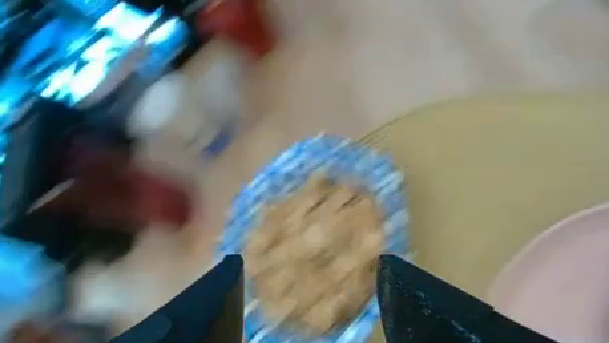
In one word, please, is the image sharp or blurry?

Blurry

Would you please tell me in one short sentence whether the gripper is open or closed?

The gripper is open.

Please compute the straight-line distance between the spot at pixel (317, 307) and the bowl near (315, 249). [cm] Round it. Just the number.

5

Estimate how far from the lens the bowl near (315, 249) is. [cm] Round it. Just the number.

34

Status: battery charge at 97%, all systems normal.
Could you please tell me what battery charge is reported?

It is 97%.

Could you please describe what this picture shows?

A blurry view from above shows a blue-and-white patterned round item with a tan centre, a pink dish on a yellowish surface, and assorted clutter on the left, with dark gripper fingers at the bottom.

